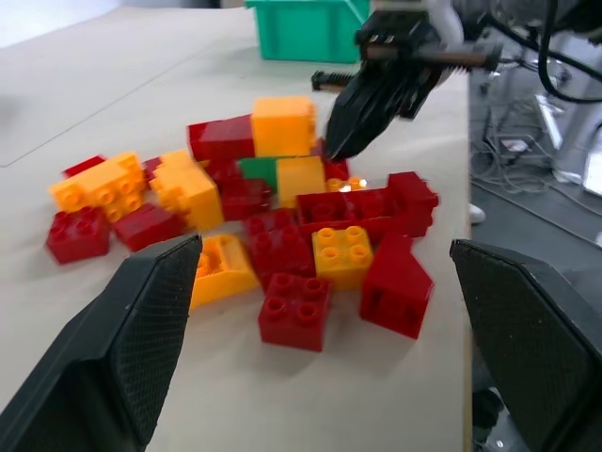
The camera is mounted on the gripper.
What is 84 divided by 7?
It's 12.
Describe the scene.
A pile of toy building bricks, mostly red and yellow, sits on a light-coloured tabletop between two dark gripper fingers. Another dark robotic gripper reaches in from the upper right, and a container stands at the back of the table. Cables and other equipment are visible on the floor to the right.
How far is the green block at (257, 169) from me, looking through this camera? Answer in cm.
around 26.3 cm
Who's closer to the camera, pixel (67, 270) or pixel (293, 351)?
pixel (293, 351)
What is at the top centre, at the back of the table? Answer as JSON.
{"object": "green plastic bin"}
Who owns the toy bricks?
Can't tell from the photo.
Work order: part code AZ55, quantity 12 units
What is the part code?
The part code is AZ55.
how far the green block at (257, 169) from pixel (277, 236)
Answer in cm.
around 6.8 cm
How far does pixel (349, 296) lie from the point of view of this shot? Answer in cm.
around 20.4 cm
